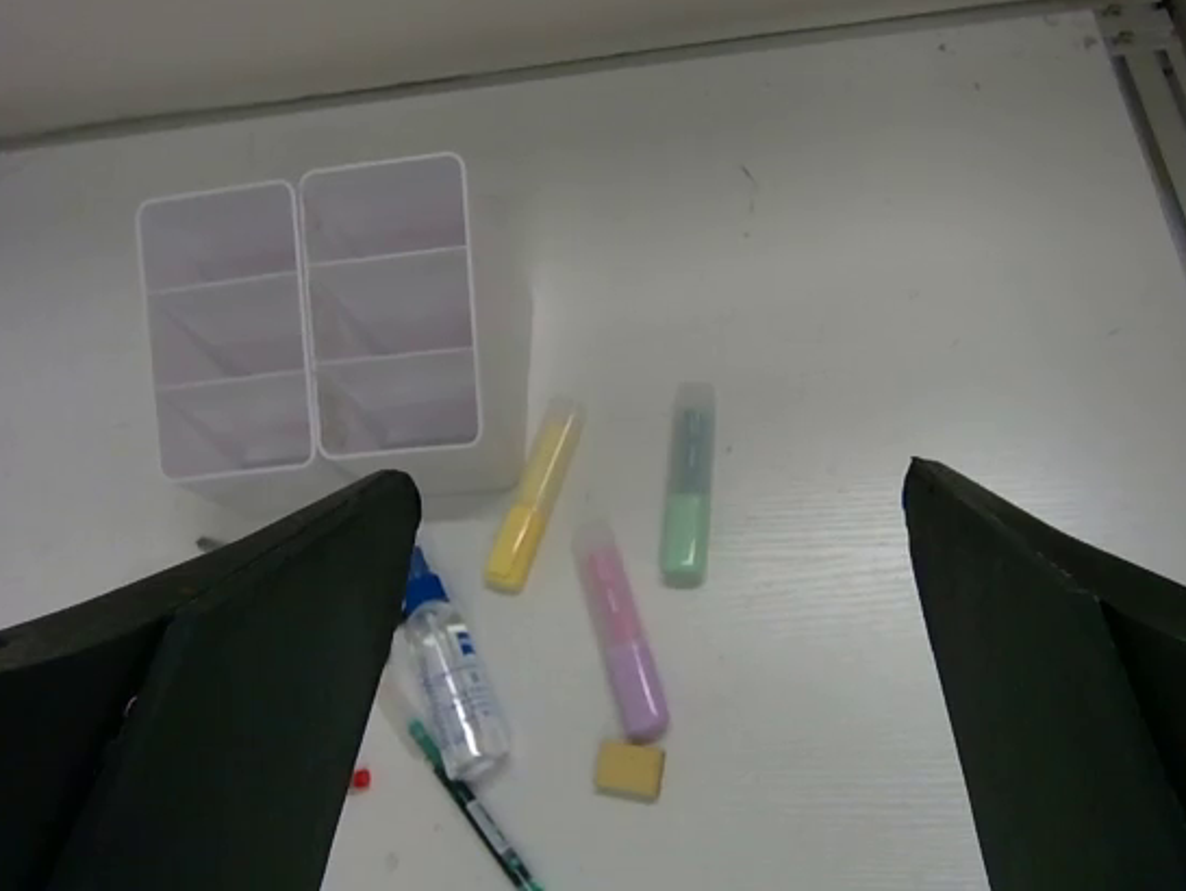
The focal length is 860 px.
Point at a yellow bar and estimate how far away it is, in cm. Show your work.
Pixel: (526, 520)
Edges: (499, 590), (570, 401)
Size in the image = √((570 - 499)² + (590 - 401)²) = 202 px
Real size ≈ 12.3 cm
Distance = focal length × real size / size in the image = 860 × 12.3 / 202 = 52.4 cm
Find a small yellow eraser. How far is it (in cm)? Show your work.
Pixel: (628, 770)
Edges: (596, 765), (660, 775)
Size in the image = √((660 - 596)² + (775 - 765)²) = 65 px
Real size ≈ 3.4 cm
Distance = focal length × real size / size in the image = 860 × 3.4 / 65 = 45.0 cm
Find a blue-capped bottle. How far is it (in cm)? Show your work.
Pixel: (463, 711)
Edges: (417, 671), (474, 652)
Size in the image = √((474 - 417)² + (671 - 652)²) = 60 px
Real size ≈ 3.3 cm
Distance = focal length × real size / size in the image = 860 × 3.3 / 60 = 47.3 cm
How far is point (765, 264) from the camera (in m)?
0.57
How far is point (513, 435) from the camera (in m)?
0.51
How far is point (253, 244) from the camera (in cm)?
51.3
